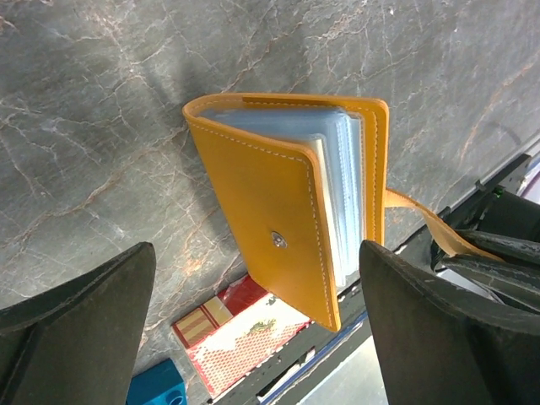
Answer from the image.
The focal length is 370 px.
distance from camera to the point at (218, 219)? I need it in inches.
7.7

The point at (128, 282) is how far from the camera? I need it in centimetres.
11.5

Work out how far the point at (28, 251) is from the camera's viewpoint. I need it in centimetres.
14.0

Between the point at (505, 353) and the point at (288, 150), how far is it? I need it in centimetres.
7.8

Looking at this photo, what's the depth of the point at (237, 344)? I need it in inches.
8.9

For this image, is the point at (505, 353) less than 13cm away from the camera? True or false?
true

